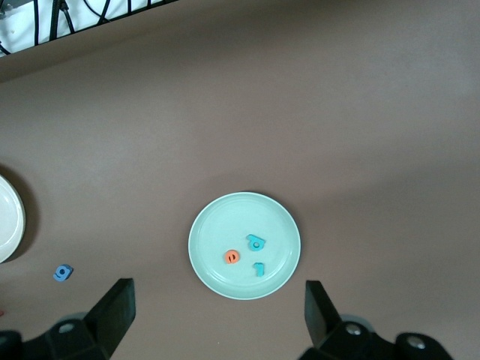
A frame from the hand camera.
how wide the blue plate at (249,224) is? roughly 19.8 cm
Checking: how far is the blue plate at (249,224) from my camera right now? roughly 52.8 cm
